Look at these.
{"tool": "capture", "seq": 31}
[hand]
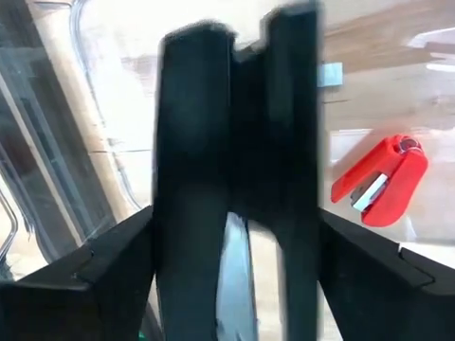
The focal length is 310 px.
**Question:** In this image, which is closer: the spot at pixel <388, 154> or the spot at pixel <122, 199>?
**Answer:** The spot at pixel <388, 154>, I think.

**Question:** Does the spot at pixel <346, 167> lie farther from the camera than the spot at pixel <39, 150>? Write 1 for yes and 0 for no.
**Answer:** 0

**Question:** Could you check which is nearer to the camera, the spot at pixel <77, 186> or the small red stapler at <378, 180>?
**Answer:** The small red stapler at <378, 180> is in front.

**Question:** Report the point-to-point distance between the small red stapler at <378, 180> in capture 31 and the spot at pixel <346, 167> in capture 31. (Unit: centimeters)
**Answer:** Around 2.0 cm.

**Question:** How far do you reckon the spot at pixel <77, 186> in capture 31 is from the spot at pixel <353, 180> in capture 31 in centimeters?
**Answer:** approx 16.9 cm

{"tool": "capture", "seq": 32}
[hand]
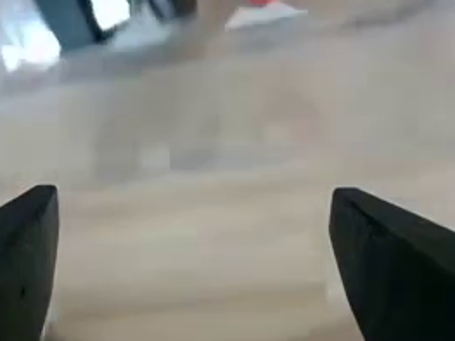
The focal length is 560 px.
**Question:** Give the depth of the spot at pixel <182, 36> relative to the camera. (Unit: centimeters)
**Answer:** It's about 23.9 cm away.

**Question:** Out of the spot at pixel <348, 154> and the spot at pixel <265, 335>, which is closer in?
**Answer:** Going with the spot at pixel <348, 154>.

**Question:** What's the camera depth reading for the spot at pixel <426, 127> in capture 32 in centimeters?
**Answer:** The spot at pixel <426, 127> in capture 32 sits about 25.2 cm away.

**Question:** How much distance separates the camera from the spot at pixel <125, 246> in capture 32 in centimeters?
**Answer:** Looks like 29.1 cm.

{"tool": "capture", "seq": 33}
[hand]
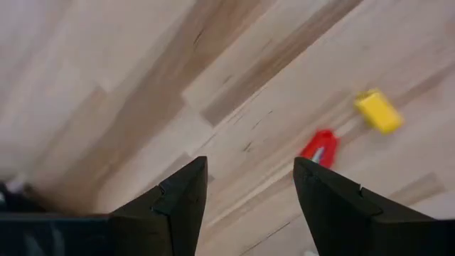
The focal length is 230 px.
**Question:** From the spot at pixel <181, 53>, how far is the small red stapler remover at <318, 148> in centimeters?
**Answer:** Just about 14.8 cm.

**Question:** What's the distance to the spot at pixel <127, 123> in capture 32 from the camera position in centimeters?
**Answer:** The spot at pixel <127, 123> in capture 32 sits about 25.9 cm away.

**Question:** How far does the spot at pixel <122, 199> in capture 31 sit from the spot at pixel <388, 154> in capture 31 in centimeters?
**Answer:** Somewhere around 16.7 cm.

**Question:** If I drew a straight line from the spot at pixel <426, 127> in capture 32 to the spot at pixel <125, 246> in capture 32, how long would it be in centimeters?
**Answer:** Somewhere around 15.4 cm.

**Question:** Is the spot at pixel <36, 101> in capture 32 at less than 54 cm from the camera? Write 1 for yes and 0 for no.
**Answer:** 1

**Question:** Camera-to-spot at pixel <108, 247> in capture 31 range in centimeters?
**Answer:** Around 7.1 cm.

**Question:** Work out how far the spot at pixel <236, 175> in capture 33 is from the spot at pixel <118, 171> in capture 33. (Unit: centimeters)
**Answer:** That's roughly 12.7 cm.

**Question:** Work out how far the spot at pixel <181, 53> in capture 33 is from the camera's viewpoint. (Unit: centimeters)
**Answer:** The depth is 19.5 cm.

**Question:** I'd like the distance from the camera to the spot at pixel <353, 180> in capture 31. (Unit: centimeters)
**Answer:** Estimated at 14.2 cm.

